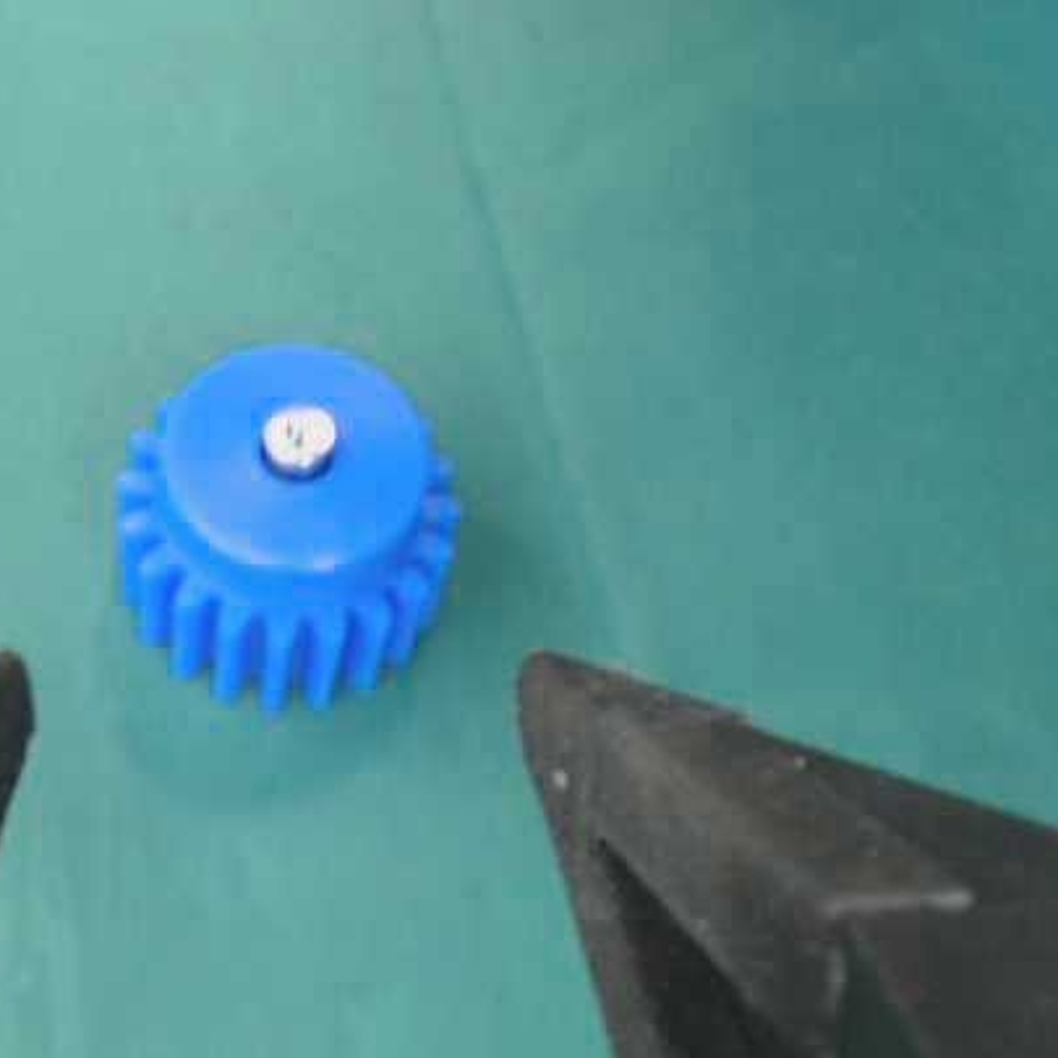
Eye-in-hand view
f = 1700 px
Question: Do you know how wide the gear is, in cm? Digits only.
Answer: 6.4

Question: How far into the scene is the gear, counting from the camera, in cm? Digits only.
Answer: 30.0

